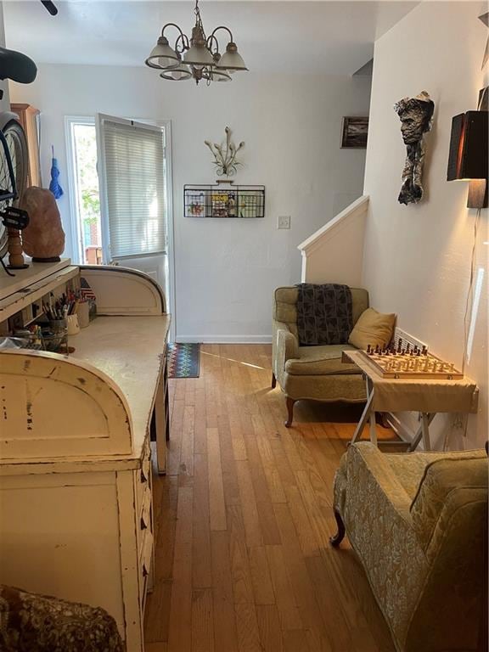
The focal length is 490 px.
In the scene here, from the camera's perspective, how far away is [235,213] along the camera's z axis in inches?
188

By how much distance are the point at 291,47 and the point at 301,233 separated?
1679mm

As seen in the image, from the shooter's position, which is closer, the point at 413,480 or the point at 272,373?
the point at 413,480

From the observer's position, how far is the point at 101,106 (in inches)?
177

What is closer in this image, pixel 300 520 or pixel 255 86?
pixel 300 520

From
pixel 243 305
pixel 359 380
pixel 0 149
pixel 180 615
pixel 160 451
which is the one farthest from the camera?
pixel 243 305

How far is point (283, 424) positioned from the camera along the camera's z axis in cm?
329

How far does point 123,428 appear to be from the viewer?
1.19 m

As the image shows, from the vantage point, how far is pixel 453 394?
7.47 feet

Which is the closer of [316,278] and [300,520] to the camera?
[300,520]

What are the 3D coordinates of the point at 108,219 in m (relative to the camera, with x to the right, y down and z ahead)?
(-1.16, -0.91, 4.14)

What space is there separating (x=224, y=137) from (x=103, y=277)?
8.58ft

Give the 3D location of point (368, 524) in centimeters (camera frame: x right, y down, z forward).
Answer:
(43, 68, 167)

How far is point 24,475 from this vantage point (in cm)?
120

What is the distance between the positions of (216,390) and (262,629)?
2222mm

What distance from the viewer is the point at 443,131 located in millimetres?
2611

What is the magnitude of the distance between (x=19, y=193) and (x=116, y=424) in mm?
1533

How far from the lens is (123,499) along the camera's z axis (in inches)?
49.3

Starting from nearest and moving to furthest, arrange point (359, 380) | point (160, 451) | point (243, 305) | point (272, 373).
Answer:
point (160, 451)
point (359, 380)
point (272, 373)
point (243, 305)

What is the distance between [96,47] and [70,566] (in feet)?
12.7

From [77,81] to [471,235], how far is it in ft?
12.4

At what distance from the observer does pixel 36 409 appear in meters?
1.15

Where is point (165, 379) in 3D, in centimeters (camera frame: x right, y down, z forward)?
(-44, 30, 271)
